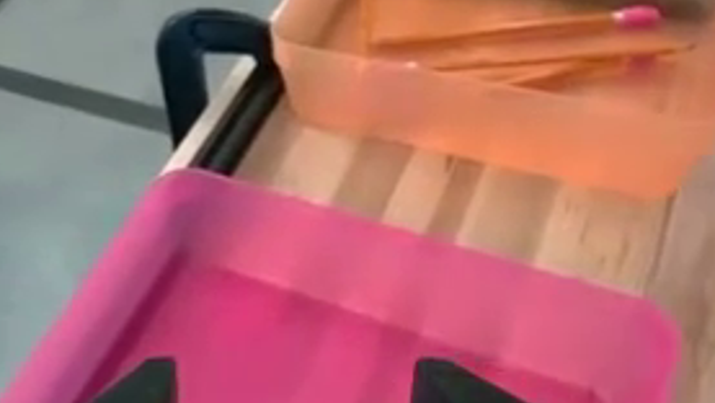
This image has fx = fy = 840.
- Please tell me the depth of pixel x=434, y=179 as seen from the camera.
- 52.1 cm.
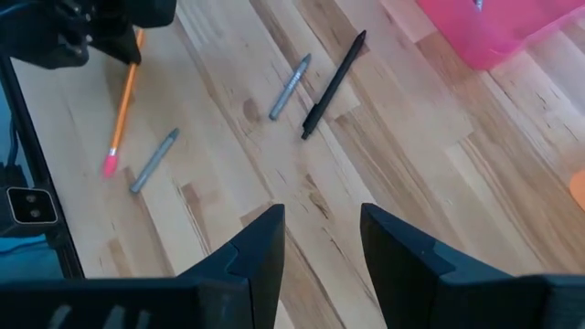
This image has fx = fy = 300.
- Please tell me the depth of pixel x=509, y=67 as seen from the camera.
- 31.7 cm.
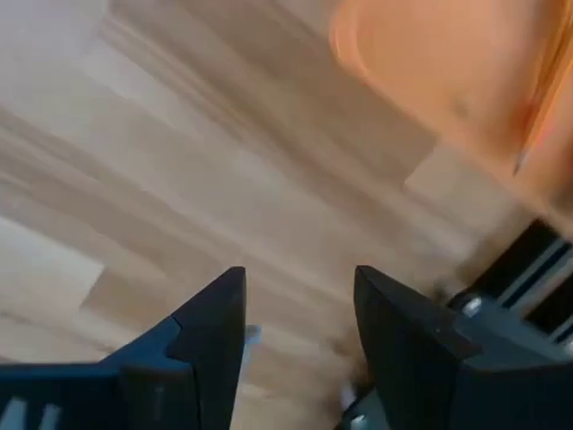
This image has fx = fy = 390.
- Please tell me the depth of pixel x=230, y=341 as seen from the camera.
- 7.8 cm.
